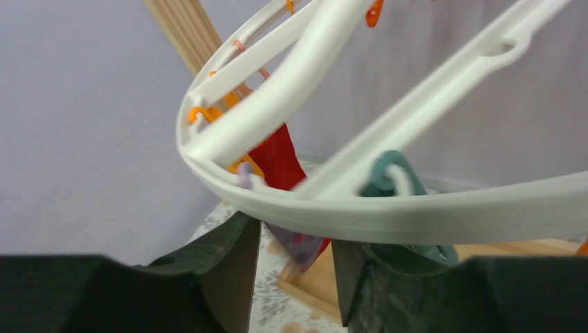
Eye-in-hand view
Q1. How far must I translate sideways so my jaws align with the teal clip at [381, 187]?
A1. Right: 1.1 inches

